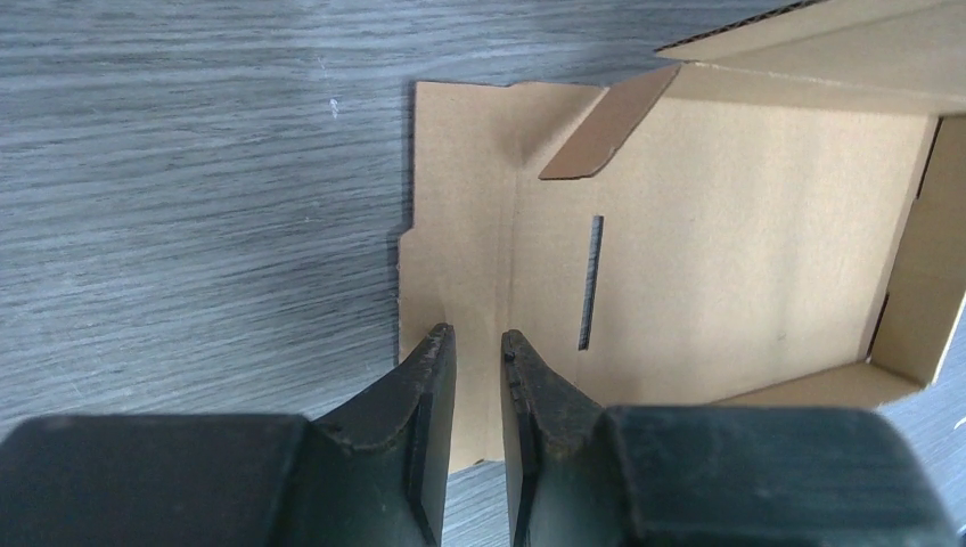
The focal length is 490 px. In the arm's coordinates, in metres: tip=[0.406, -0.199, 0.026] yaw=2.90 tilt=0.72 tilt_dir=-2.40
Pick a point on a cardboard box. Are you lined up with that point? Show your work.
Cardboard box: at (762, 162)
Where the gripper would land, going straight down: (464, 326)
Gap right in the picture ~ 0.125 m
Gap up in the picture ~ 0.047 m
Picture right, in the arm's axes = (cos(yaw), sin(yaw)) = (cos(2.90), sin(2.90)) = (-0.971, 0.239)
Picture up, in the arm's axes = (-sin(yaw), cos(yaw)) = (-0.239, -0.971)
Move = gap right * picture right + gap up * picture up = 0.125 * (-0.971, 0.239) + 0.047 * (-0.239, -0.971) = (-0.133, -0.016) m
Goal = tip + move = (0.406, -0.199) + (-0.133, -0.016) = (0.273, -0.215) m
Length of the move = sqrt((-0.133)**2 + (-0.016)**2) = 0.134 m
Lined up (within 0.02 m)? 0.134 >= 0.02, so no
